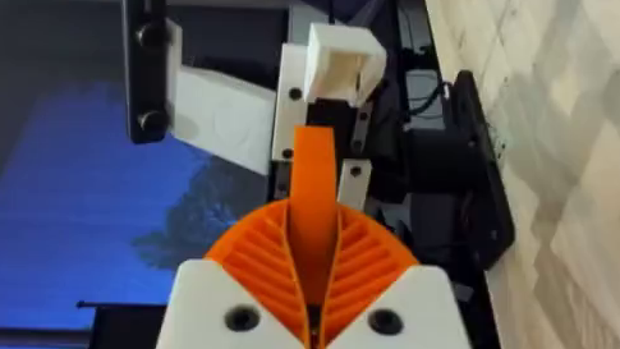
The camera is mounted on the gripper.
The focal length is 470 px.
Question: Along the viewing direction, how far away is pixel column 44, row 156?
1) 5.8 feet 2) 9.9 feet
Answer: 2) 9.9 feet

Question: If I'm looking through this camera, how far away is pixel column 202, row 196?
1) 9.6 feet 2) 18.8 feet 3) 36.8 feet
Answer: 1) 9.6 feet

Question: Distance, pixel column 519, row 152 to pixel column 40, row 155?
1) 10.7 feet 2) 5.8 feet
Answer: 1) 10.7 feet

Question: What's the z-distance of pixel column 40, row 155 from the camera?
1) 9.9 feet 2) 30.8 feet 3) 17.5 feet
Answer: 1) 9.9 feet

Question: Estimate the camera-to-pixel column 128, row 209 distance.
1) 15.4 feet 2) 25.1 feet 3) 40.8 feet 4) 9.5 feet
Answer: 4) 9.5 feet

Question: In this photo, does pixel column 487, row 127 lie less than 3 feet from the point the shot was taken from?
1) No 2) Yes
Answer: 2) Yes

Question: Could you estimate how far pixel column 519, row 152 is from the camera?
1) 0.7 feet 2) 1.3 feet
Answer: 2) 1.3 feet

